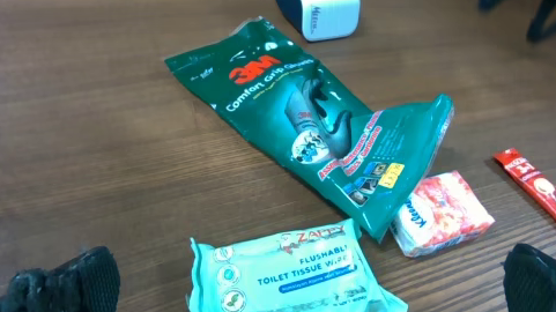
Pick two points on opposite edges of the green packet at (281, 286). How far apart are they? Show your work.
Physical span ≈ 10.9 cm
Endpoints: (189, 298), (372, 275)
Span in pixels = √((372 − 189)² + (298 − 275)²) = 184 px
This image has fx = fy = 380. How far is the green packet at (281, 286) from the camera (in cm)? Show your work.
Distance from the camera = focal length × physical span ÷ span in pixels = 380 × 10.9 ÷ 184 = 22.5 cm
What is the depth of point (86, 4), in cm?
50.3
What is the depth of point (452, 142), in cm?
38.8
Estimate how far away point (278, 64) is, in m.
0.40
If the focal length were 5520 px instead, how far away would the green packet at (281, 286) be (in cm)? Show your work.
Distance from the camera = focal length × physical span ÷ span in pixels = 5520 × 10.9 ÷ 184 = 327.0 cm
